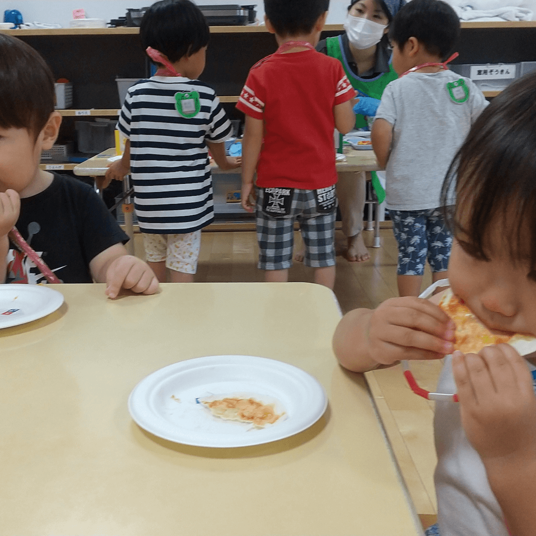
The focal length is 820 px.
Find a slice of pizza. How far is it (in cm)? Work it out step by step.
Location: (479, 331)
Edge pixels: (439, 306), (533, 351)
Size in pixels = sqrt((533 - 439)^2 + (351 - 306)^2) = 104 px
Physical size ≈ 7.6 cm
Distance = focal length * physical size / size in pixels = 820 * 7.6 / 104 = 59.9 cm
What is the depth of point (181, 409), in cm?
59.8
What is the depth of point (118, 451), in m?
0.537
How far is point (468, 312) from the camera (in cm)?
61.5
